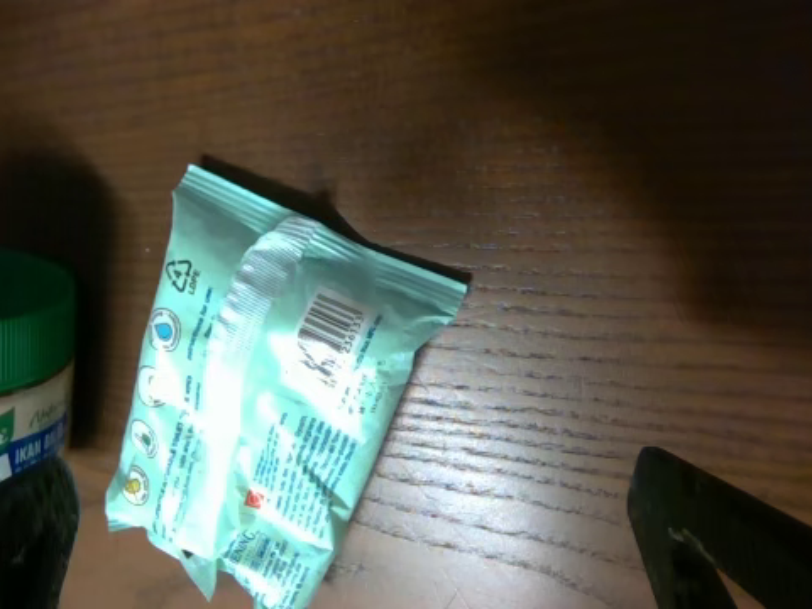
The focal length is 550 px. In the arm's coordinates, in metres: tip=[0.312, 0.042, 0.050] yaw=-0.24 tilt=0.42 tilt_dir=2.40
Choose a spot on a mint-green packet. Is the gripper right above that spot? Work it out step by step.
Mint-green packet: at (293, 320)
Going straight down, the gripper lands at: (428, 379)
Gap right in the image ~ -0.032 m
Gap up in the image ~ 0.018 m
Image right, in the arm's axes = (cos(yaw), sin(yaw)) = (cos(-0.24), sin(-0.24)) = (0.971, -0.238)
Image up, in the arm's axes = (-sin(yaw), cos(yaw)) = (0.238, 0.971)
Move = gap right * image right + gap up * image up = -0.032 * (0.971, -0.238) + 0.018 * (0.238, 0.971) = (-0.027, 0.025) m
New position = tip + move = (0.312, 0.042) + (-0.027, 0.025) = (0.285, 0.067) m
Distance to move = sqrt((-0.027)**2 + 0.025**2) = 0.037 m
Lined up (within 0.02 m)? 0.037 >= 0.02, so no
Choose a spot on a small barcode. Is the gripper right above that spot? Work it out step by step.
Small barcode: at (332, 323)
Going straight down, the gripper lands at: (428, 379)
Gap right in the image ~ -0.022 m
Gap up in the image ~ 0.017 m
Image right, in the arm's axes = (cos(yaw), sin(yaw)) = (cos(-0.24), sin(-0.24)) = (0.971, -0.238)
Image up, in the arm's axes = (-sin(yaw), cos(yaw)) = (0.238, 0.971)
Move = gap right * image right + gap up * image up = -0.022 * (0.971, -0.238) + 0.017 * (0.238, 0.971) = (-0.017, 0.022) m
New position = tip + move = (0.312, 0.042) + (-0.017, 0.022) = (0.295, 0.064) m
Distance to move = sqrt((-0.017)**2 + 0.022**2) = 0.028 m
Lined up (within 0.02 m)? 0.028 >= 0.02, so no
